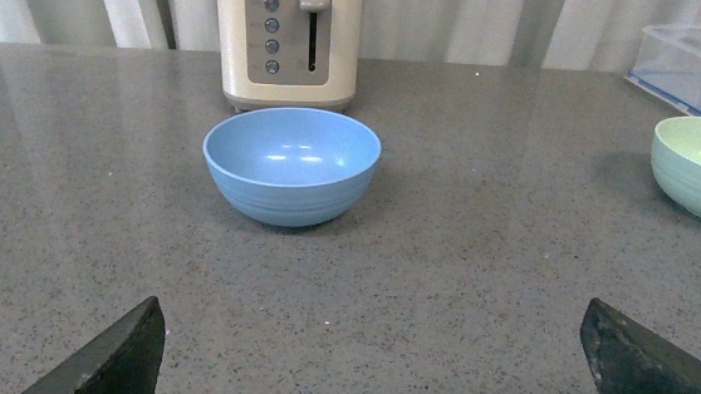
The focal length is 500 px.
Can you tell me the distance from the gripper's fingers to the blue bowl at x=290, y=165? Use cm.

34.9 cm

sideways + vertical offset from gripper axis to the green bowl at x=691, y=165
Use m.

0.281 m right, 0.094 m down

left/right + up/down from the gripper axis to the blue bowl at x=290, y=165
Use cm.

3.5 cm left, 11.7 cm down

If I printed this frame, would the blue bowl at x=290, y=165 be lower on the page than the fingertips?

no

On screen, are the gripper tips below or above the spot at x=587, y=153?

below

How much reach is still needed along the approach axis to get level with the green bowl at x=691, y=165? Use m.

0.276 m

